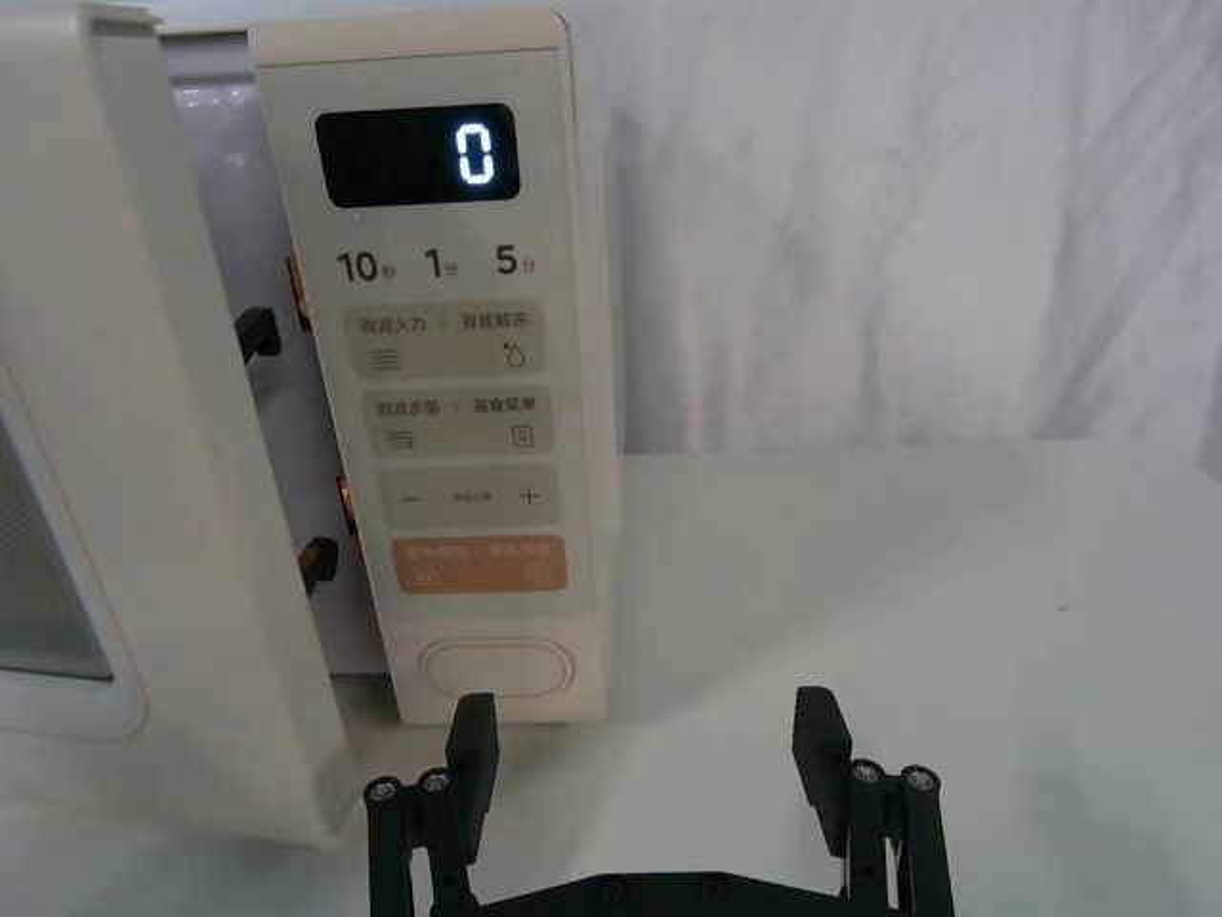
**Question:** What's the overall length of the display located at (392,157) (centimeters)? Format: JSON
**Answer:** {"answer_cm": 5.2}

